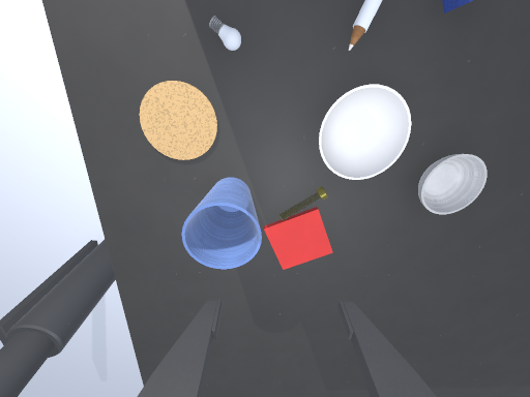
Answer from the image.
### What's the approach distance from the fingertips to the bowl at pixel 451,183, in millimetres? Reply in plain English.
Projected onto the approach axis, the distance from the fingertips to the bowl at pixel 451,183 comes to 225mm.

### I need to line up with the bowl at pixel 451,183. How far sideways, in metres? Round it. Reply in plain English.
Measured left/right from the fingertips, the bowl at pixel 451,183 sits 0.27m to the right.

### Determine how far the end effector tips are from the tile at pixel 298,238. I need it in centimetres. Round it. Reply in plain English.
Distance from the claw tips to the tile at pixel 298,238 is estimated at 24cm.

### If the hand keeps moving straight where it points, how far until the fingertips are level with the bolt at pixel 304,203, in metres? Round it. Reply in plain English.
The along-axis distance from the fingertips to the bolt at pixel 304,203 works out to 0.20m.

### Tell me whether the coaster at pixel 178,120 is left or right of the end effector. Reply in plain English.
Horizontally, the coaster at pixel 178,120 is offset from the gripper to the left.

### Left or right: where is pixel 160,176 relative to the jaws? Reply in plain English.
For alignment with pixel 160,176, the direction of travel is left.

